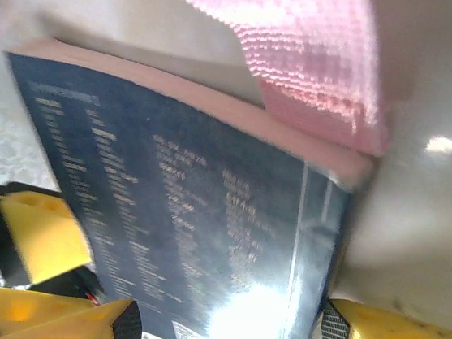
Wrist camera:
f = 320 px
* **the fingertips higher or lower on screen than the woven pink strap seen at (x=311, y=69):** Lower
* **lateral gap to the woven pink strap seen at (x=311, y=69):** Right 0.6in
